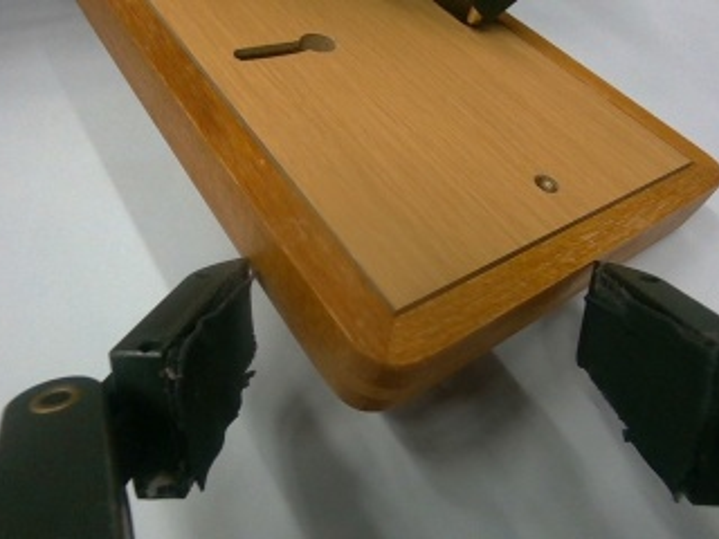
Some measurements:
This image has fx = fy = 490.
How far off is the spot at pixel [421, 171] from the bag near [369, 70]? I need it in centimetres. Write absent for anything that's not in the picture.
absent

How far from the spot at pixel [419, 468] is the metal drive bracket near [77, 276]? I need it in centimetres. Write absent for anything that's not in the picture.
absent

